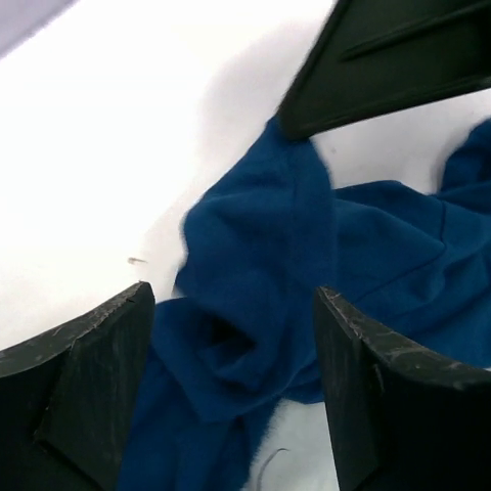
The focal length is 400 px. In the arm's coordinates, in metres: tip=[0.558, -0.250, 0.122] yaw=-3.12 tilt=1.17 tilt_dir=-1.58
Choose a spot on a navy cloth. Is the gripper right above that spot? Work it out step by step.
Navy cloth: pixel (467, 268)
Going straight down, the gripper lands at: (228, 308)
Error right in the picture ~ 0.146 m
Error up in the picture ~ 0.032 m
Picture right, in the arm's axes = (cos(yaw), sin(yaw)) = (cos(-3.12), sin(-3.12)) = (-1.000, -0.022)
Picture up, in the arm's axes = (-sin(yaw), cos(yaw)) = (0.022, -1.000)
Move = error right * picture right + error up * picture up = 0.146 * (-1.000, -0.022) + 0.032 * (0.022, -1.000) = (-0.145, -0.035) m
Goal = tip + move = (0.558, -0.250) + (-0.145, -0.035) = (0.413, -0.285) m
Length of the move = sqrt((-0.145)**2 + (-0.035)**2) = 0.149 m
Lined up (within 0.02 m)? 0.149 >= 0.02, so no
